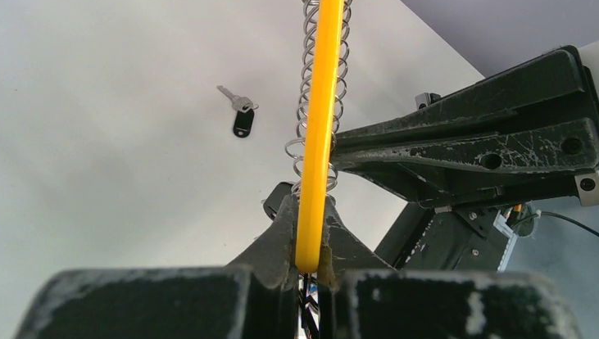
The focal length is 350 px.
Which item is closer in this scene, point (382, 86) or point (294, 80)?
point (294, 80)

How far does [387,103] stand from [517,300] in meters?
0.564

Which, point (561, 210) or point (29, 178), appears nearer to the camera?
point (29, 178)

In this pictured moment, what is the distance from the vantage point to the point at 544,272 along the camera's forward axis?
0.526m

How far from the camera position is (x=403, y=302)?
3.2cm

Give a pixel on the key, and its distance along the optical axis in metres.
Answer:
(244, 119), 0.459 metres

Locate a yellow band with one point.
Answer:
(323, 110)

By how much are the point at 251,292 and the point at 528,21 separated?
0.796 metres

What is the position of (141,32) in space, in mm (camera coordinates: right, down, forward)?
(-209, -181, 470)

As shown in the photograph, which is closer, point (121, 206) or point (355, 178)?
point (121, 206)

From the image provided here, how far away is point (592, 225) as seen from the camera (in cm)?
61.2

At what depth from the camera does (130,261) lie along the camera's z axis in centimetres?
35.1

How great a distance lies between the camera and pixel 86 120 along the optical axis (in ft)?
1.300

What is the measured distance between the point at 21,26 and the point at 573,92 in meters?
0.536

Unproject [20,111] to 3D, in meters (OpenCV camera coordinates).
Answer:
(-0.292, -0.060, 0.377)

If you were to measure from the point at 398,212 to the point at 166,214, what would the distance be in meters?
0.296

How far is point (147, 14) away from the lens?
48.6 centimetres

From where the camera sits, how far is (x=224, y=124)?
45.1 cm

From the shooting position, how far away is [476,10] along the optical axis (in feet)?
2.235
